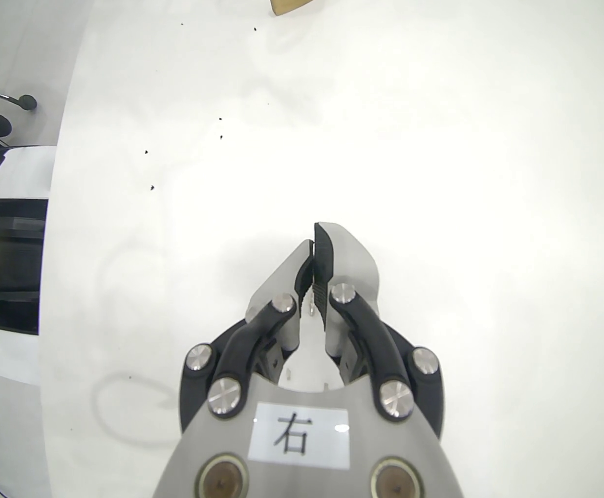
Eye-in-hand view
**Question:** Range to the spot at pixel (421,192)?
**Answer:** 144 mm.

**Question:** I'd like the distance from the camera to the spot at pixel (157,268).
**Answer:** 159 mm.

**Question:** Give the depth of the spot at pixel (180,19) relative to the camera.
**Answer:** 166 mm.

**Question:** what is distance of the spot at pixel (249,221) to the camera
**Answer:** 154 mm.

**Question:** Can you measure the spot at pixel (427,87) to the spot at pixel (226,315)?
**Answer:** 202 mm.

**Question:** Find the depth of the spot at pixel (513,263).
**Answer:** 139 mm.

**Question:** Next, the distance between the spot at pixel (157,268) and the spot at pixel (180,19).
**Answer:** 202 mm.

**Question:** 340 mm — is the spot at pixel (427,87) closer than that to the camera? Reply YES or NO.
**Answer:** YES.

